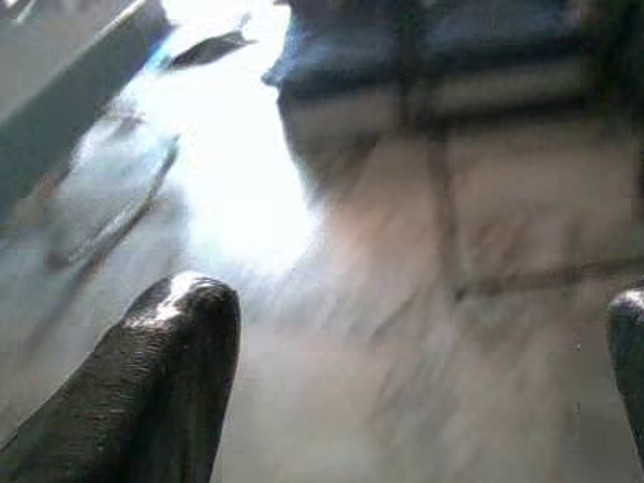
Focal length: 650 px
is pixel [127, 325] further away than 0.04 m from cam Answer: yes
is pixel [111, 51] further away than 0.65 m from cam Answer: no
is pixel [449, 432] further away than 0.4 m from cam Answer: yes
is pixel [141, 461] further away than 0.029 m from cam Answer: yes
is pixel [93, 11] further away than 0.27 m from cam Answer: yes
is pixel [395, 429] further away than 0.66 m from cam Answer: yes
